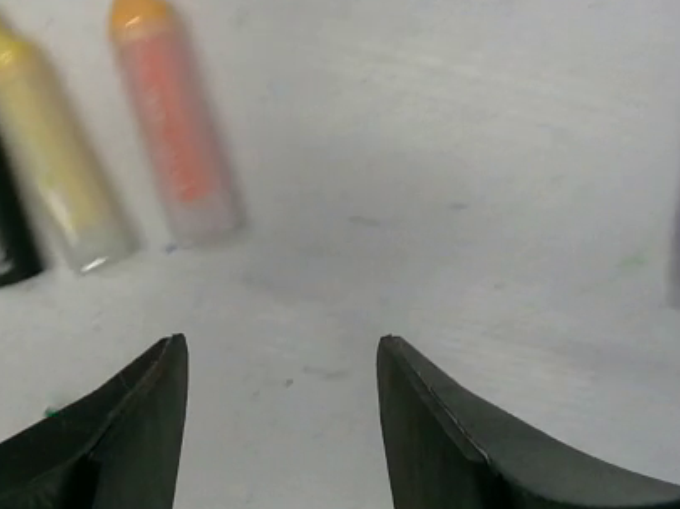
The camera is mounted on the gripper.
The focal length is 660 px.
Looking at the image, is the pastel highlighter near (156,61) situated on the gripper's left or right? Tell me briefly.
My answer: left.

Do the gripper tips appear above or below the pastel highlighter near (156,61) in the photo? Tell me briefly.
In the photo, the gripper tips are below the pastel highlighter near (156,61).

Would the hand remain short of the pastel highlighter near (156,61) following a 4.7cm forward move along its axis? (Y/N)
Y

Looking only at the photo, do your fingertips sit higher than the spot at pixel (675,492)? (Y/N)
Y.

